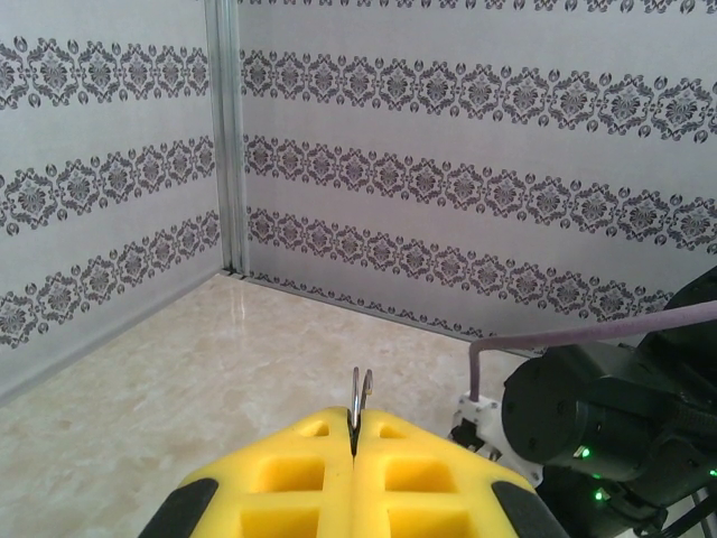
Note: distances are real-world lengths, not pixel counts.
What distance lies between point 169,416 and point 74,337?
218mm

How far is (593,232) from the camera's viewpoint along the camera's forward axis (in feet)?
2.007

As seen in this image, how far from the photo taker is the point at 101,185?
587 mm

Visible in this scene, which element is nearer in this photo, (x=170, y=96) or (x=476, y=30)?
(x=476, y=30)

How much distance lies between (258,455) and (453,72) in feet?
2.080

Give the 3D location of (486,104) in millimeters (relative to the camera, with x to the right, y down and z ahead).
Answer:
(187, -231, 603)

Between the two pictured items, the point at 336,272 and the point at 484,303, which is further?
the point at 336,272

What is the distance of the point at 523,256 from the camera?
0.663 m

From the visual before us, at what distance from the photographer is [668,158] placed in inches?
21.45

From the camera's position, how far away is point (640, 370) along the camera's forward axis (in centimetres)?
23.0

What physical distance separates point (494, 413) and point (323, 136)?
525mm

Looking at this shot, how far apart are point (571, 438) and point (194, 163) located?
0.693 metres

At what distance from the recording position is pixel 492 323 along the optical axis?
0.726 m

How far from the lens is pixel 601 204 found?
23.39 inches

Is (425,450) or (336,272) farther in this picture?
(336,272)

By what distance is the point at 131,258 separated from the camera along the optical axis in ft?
2.164

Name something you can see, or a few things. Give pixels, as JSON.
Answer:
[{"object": "keyring", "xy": [361, 390]}]

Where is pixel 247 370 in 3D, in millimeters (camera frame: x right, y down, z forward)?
(-134, 126, 567)
